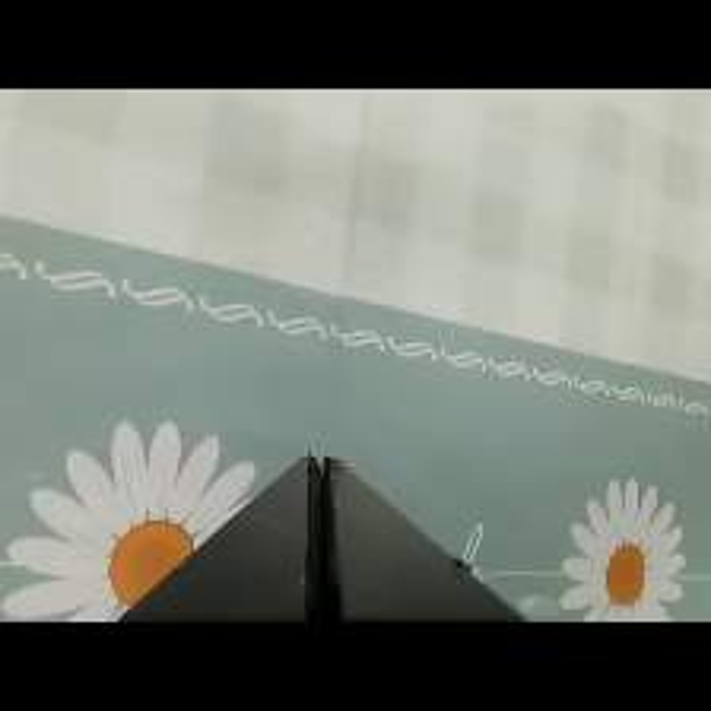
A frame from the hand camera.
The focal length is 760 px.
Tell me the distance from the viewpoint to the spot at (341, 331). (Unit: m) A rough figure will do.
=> 0.38
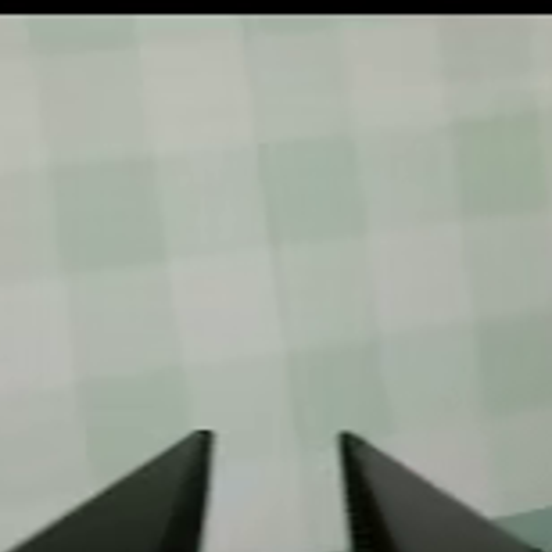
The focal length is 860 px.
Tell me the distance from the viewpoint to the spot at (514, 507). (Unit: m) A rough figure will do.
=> 0.34
